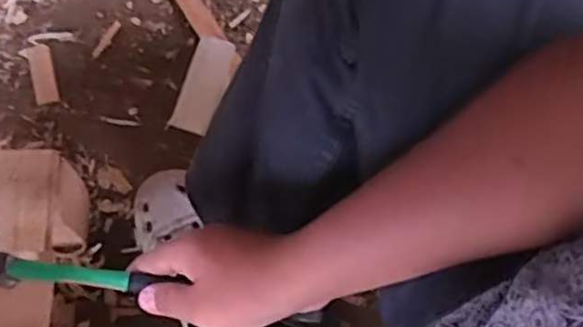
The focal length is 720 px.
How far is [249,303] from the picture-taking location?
17.89 inches

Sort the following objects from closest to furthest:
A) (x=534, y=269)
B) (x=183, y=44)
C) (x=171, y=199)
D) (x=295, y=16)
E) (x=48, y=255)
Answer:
1. (x=534, y=269)
2. (x=295, y=16)
3. (x=48, y=255)
4. (x=171, y=199)
5. (x=183, y=44)

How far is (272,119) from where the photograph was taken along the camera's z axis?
532 millimetres

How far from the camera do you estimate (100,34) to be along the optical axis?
0.828 m

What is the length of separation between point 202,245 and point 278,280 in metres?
0.065

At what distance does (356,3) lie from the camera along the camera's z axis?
45.7cm

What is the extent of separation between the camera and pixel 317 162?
510 millimetres

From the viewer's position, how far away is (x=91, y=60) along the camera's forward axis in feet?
2.687

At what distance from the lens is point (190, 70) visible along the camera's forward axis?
2.538ft

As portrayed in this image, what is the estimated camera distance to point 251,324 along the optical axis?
0.461m

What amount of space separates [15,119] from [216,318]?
451 millimetres

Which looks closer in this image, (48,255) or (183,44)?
(48,255)

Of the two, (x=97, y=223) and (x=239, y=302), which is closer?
(x=239, y=302)

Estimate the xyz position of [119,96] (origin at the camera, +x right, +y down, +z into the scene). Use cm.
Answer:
(-19.6, -7.7, 80.3)

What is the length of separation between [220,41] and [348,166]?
32.6 cm

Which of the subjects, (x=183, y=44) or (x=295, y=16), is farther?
(x=183, y=44)

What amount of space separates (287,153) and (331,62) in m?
0.080

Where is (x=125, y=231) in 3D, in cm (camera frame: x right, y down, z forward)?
(-17.5, 7.3, 74.8)

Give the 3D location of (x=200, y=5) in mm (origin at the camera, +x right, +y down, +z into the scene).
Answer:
(-106, -184, 825)

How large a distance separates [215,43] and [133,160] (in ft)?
0.515

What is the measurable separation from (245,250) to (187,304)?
0.056 meters

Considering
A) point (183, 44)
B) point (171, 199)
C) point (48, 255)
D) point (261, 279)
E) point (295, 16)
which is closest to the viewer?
point (261, 279)

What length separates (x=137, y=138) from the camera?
0.786 m
